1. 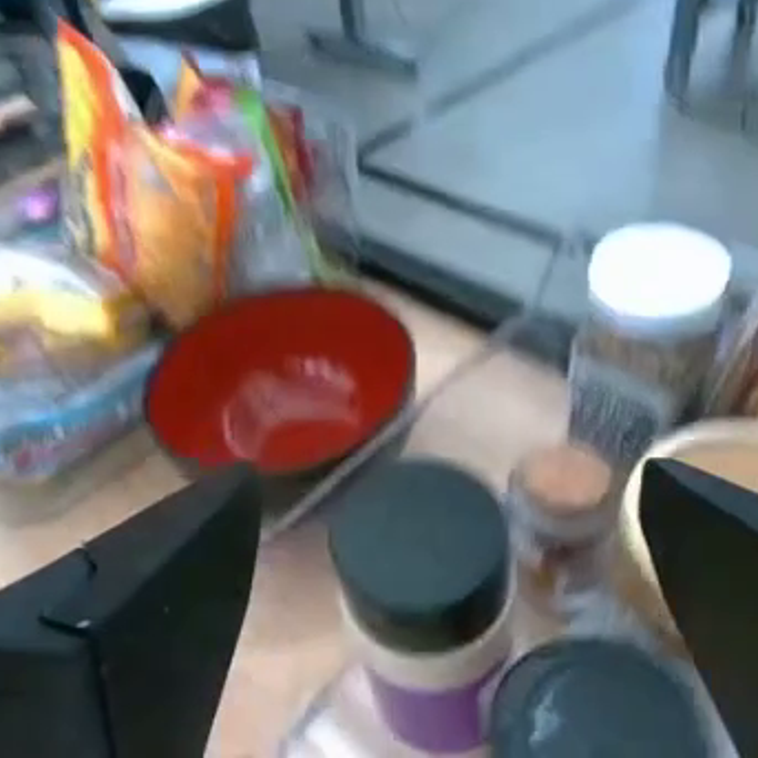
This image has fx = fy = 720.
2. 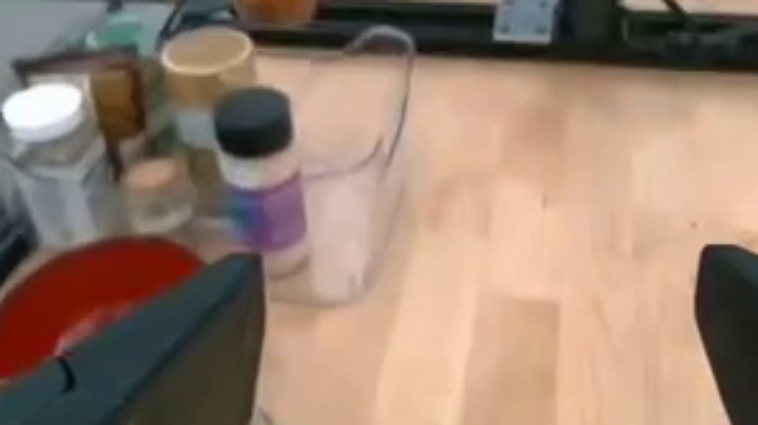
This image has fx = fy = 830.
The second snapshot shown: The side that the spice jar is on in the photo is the left.
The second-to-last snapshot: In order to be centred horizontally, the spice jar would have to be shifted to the left.
